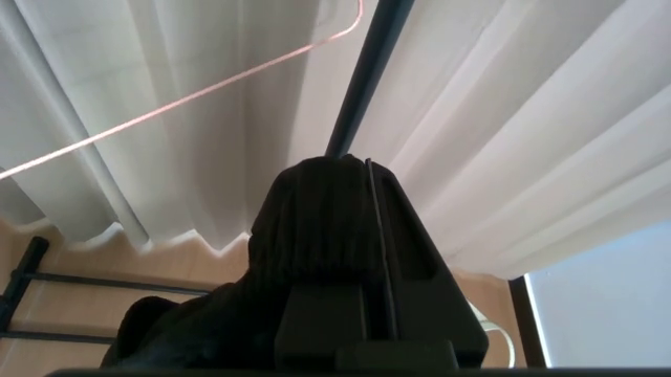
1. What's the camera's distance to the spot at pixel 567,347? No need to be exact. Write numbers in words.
one hundred sixteen centimetres
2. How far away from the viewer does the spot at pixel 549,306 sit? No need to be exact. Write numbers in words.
one hundred twenty-six centimetres
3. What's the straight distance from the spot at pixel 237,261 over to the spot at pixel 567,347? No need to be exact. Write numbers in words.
one hundred twenty-three centimetres
